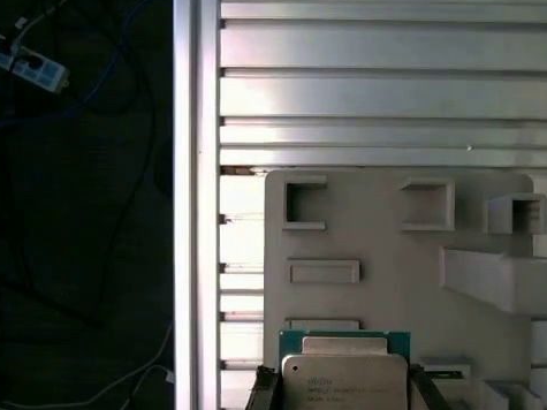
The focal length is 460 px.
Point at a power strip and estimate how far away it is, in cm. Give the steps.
Position in the image: (20, 58)
Edge pixels: (15, 76), (28, 50)
Size in pixels = √((28 - 15)² + (76 - 50)²) = 29 px
True size ≈ 7.4 cm
Depth = focal length · true size / size in pixels = 460 · 7.4 / 29 = 117.4 cm
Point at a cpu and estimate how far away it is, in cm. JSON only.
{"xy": [344, 404], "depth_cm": 14.9}
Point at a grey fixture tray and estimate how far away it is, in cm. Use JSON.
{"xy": [388, 241], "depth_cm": 36.2}
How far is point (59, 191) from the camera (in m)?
1.175
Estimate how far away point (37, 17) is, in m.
1.177
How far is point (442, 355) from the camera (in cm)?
36.7
